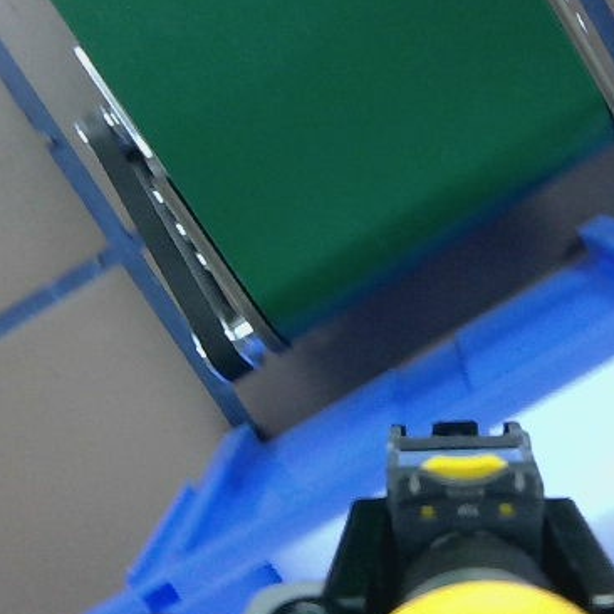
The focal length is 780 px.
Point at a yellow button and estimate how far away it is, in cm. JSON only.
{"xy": [458, 468], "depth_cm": 14.8}
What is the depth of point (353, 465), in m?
0.237
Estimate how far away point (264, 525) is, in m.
0.236
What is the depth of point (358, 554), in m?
0.133
